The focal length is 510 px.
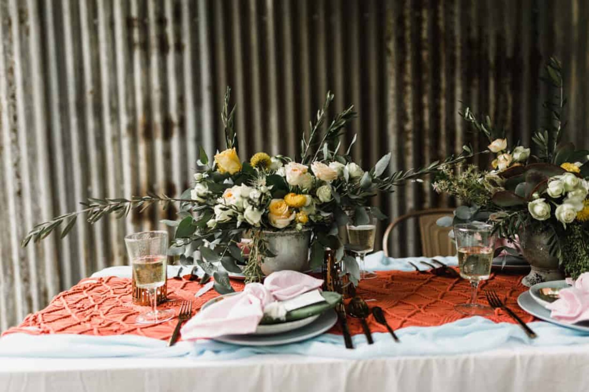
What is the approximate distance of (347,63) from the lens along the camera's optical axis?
2.83 metres

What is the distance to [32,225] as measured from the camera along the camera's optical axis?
9.30ft

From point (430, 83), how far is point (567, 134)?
0.88m

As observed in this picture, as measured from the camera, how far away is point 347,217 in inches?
53.9

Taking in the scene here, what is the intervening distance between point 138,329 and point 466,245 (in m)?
0.80

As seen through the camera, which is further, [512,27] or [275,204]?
[512,27]

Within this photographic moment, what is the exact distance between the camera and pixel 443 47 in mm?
2840

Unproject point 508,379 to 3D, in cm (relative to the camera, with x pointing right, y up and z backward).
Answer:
(42, -36, -101)

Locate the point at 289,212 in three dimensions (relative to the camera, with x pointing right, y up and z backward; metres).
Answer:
(-0.01, -0.04, -1.32)

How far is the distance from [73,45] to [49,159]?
629mm

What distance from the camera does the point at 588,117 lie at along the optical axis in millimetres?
2957

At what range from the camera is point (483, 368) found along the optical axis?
1011 millimetres

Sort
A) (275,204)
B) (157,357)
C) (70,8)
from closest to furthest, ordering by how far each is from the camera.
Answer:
(157,357), (275,204), (70,8)

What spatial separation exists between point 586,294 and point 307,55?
2.03 metres

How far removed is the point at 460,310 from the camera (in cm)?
124

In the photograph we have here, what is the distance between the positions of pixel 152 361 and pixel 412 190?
7.08 ft

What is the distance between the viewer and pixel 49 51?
274 centimetres

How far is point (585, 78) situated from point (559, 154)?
181 cm

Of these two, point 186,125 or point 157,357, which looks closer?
point 157,357

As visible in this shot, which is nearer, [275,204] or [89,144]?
[275,204]

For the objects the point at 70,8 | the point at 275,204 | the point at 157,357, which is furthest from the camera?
the point at 70,8

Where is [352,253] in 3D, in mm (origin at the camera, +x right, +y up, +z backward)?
(160, -161, -1422)

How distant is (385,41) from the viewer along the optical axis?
2.82 metres
